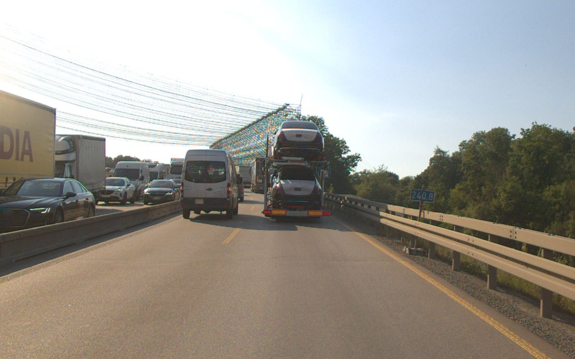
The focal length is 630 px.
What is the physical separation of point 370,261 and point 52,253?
6.49 metres

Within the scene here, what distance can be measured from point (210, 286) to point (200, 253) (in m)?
4.29

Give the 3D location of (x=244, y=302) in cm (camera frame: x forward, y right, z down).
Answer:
(795, -54, 147)

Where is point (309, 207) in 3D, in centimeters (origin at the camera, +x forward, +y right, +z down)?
(2482, 86, 105)

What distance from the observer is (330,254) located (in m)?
13.2

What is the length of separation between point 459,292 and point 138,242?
9161 mm

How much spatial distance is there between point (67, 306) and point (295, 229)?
42.5 feet

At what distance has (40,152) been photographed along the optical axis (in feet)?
75.3

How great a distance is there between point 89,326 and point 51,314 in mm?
746

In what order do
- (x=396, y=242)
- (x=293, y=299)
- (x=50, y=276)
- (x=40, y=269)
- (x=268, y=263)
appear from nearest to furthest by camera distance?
(x=293, y=299) < (x=50, y=276) < (x=40, y=269) < (x=268, y=263) < (x=396, y=242)

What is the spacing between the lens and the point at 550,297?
294 inches

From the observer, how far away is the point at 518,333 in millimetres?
6300

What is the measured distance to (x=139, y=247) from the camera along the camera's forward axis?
14424 mm

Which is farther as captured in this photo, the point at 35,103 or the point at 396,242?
the point at 35,103

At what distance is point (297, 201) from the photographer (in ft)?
75.1

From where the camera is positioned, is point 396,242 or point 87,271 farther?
point 396,242

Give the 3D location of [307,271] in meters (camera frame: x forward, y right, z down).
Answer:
(10.53, 0.33, 1.46)

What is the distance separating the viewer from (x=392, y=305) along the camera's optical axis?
769 cm

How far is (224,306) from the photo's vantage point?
7621 millimetres

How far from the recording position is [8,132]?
66.4 feet

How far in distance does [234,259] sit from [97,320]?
5.35 meters

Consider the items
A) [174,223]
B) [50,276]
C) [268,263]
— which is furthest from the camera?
[174,223]

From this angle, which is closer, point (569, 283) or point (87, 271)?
point (569, 283)
